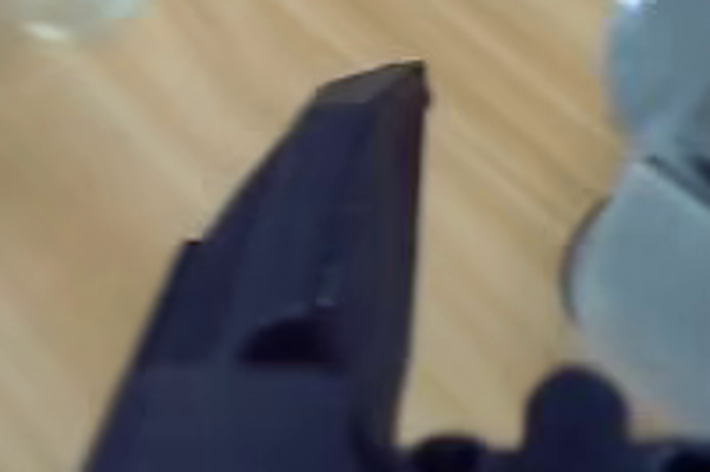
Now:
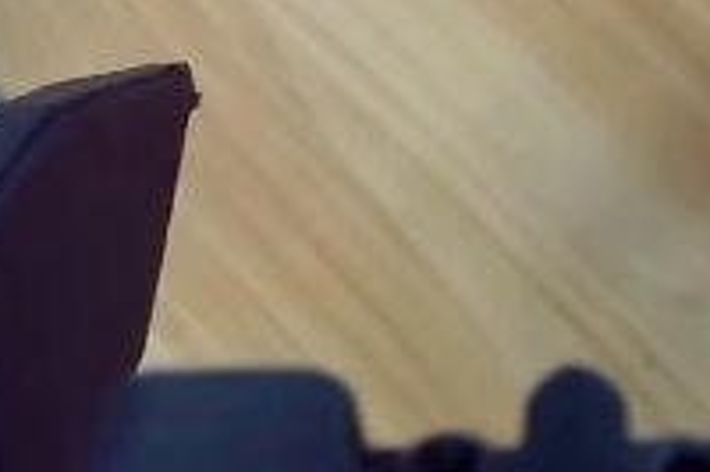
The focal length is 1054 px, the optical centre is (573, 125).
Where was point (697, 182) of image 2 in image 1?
out of view
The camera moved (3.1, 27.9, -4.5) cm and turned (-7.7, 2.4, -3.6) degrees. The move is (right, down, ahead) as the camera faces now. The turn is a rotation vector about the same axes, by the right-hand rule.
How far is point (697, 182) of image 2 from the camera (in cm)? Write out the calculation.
In image 1: out of view, so can't triangulate
Estimated depth ≈ 32.6 cm
